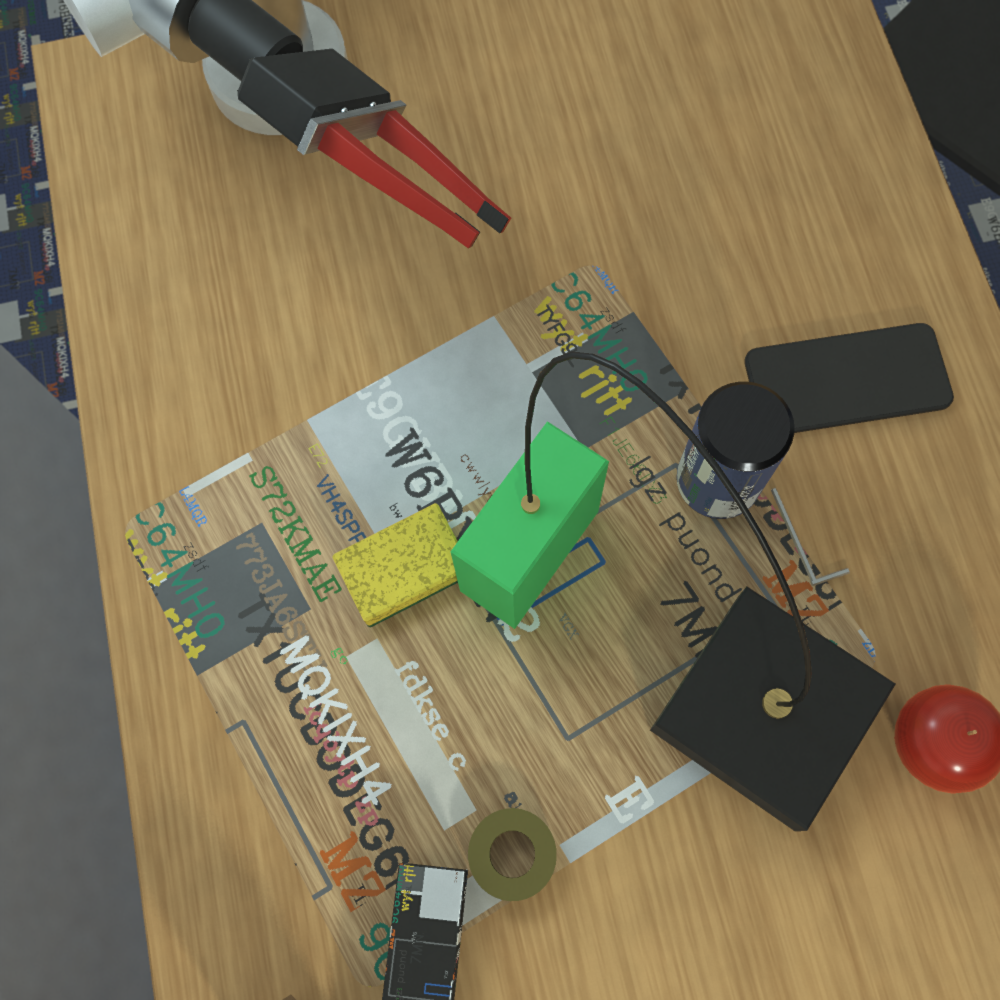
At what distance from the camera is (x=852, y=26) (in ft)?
3.297

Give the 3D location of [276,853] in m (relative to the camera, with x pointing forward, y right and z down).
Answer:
(0.800, -0.160, 0.254)

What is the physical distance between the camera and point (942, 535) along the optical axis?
861 mm

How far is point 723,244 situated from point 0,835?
0.944 meters

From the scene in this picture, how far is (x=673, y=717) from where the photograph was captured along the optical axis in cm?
78.3

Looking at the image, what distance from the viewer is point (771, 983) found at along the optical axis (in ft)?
2.519

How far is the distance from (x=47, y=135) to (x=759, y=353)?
0.650 metres

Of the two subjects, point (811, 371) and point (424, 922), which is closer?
point (424, 922)

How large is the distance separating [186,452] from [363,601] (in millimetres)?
200

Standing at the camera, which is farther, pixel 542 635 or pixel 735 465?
pixel 542 635

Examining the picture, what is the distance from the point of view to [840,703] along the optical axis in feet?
2.572

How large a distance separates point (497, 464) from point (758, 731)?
0.933ft

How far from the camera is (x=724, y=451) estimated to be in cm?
75.6

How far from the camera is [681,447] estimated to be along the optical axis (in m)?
0.887

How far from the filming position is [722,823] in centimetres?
80.0

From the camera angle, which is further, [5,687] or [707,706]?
[5,687]

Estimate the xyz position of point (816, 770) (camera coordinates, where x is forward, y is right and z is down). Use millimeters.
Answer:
(770, 219, 187)
